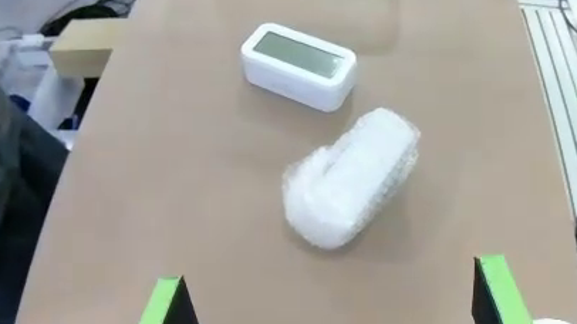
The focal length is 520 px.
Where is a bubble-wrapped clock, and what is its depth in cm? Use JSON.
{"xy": [351, 176], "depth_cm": 47.8}
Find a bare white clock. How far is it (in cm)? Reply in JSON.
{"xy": [299, 64], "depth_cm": 60.8}
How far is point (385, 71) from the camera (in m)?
0.665
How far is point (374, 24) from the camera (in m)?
0.718
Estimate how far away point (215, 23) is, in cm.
71.8
